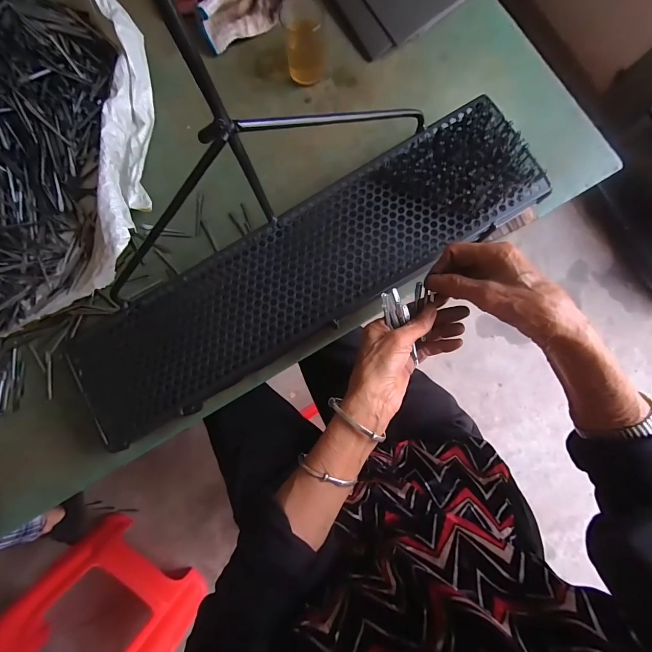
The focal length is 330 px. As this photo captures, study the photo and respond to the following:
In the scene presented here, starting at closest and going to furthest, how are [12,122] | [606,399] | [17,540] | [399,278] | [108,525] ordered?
[606,399]
[399,278]
[12,122]
[17,540]
[108,525]

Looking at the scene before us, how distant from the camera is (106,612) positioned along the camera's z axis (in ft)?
3.409

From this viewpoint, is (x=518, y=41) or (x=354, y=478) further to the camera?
(x=518, y=41)

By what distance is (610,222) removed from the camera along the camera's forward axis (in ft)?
3.430

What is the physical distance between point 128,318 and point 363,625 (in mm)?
392

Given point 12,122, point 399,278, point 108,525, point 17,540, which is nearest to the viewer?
point 399,278

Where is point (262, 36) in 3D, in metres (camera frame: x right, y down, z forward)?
(-0.097, -0.444, 0.506)

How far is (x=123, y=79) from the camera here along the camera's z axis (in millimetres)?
460

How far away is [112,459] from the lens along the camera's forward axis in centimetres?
46.0

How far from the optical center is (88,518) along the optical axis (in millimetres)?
994

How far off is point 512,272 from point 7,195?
2.196 feet

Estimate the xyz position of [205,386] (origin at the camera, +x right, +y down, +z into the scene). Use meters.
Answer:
(-0.145, 0.072, 0.396)

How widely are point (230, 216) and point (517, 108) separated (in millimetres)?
455

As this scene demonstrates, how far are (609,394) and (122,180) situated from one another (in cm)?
63.0

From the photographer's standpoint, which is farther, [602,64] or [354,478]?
[602,64]

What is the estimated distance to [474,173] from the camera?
0.375 metres

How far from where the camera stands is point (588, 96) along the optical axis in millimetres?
1107

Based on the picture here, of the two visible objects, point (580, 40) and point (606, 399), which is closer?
point (606, 399)

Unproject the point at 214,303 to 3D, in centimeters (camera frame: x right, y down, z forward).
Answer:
(-13.7, -2.7, 40.6)

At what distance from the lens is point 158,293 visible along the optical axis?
0.415 meters

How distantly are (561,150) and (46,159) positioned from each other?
739mm

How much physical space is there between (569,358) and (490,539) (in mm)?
170

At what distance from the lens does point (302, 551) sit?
30.2cm
